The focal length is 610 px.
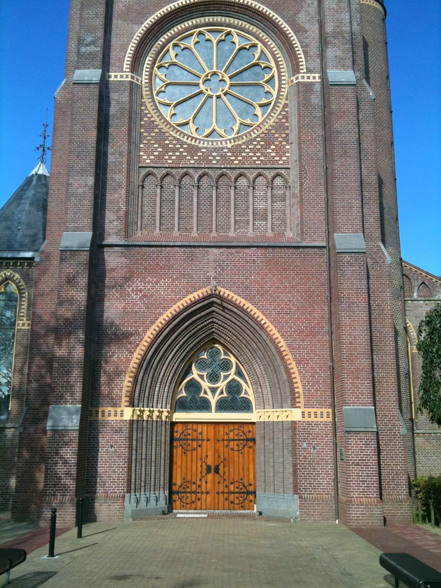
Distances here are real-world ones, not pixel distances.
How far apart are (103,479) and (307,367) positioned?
5437 millimetres

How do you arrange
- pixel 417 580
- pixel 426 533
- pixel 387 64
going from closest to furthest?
1. pixel 417 580
2. pixel 426 533
3. pixel 387 64

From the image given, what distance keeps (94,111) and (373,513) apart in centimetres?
1164

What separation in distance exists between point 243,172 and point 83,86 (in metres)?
4.64

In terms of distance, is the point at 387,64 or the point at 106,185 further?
the point at 387,64

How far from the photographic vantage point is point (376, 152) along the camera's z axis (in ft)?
57.7

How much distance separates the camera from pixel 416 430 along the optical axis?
18.6 metres

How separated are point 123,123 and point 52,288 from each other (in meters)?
4.77

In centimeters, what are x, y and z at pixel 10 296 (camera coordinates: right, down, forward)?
(-601, 7, 1742)

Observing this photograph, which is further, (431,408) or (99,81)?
(99,81)

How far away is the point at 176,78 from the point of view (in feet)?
55.7

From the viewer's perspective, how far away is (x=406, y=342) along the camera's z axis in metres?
18.2

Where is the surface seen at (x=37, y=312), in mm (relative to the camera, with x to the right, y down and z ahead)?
(-4566, 468, 15148)

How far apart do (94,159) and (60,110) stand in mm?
2209

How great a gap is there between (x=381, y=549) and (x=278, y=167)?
963 cm

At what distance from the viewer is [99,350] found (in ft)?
48.2

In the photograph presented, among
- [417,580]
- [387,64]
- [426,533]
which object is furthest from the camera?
[387,64]

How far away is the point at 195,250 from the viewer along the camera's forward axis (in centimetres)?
1521

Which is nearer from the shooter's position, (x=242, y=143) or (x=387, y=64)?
(x=242, y=143)

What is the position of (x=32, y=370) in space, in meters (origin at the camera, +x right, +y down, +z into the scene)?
(-4.63, 1.89, 14.98)

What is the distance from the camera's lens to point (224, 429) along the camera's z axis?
15141 mm

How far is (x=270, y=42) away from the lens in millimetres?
17016

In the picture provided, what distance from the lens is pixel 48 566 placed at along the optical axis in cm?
957
